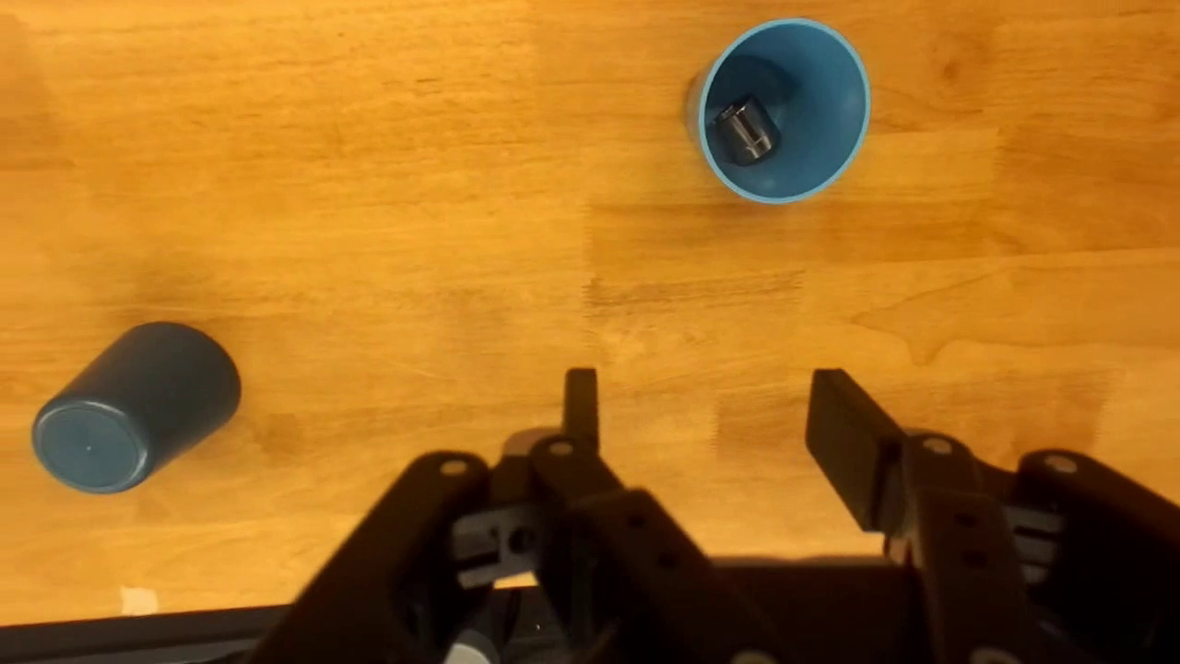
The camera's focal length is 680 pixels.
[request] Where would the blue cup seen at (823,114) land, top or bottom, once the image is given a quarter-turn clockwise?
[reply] Bottom
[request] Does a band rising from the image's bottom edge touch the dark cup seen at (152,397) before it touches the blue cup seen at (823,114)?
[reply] Yes
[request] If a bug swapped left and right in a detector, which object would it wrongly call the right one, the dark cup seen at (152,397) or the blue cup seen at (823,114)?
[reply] The dark cup
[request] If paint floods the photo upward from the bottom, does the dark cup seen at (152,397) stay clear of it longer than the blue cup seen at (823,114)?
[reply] No
